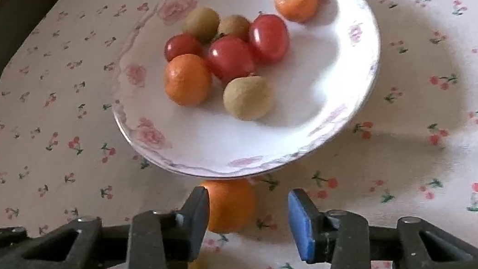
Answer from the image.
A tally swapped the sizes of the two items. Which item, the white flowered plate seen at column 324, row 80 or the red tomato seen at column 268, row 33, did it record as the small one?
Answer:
The white flowered plate.
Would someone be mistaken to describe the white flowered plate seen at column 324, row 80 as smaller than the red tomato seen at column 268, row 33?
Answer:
Yes.
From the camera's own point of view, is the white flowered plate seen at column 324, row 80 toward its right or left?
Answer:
Right.
